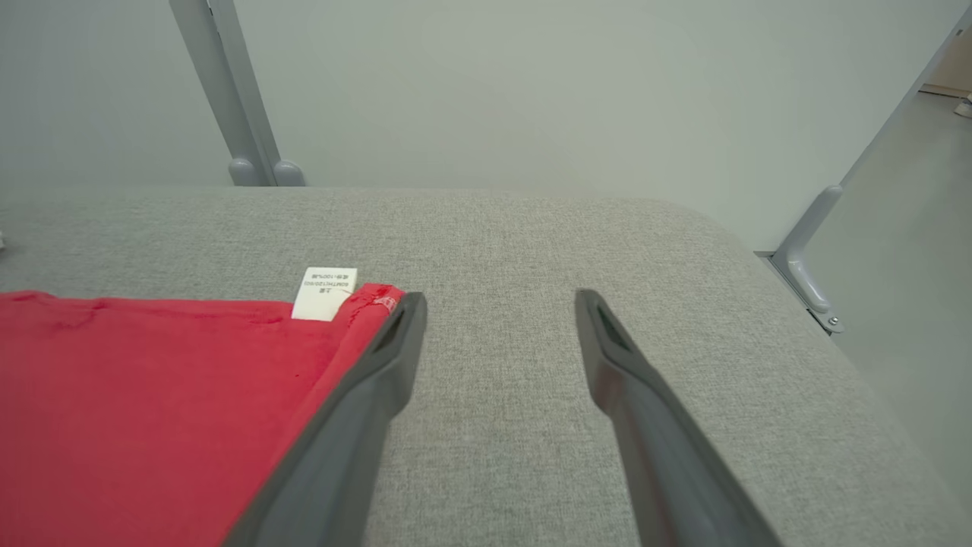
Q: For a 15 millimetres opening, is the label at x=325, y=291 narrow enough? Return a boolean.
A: false
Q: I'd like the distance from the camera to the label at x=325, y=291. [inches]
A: 8.0 inches
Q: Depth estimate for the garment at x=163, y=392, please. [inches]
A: 6.1 inches
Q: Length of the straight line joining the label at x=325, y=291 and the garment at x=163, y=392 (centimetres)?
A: 8.1 centimetres
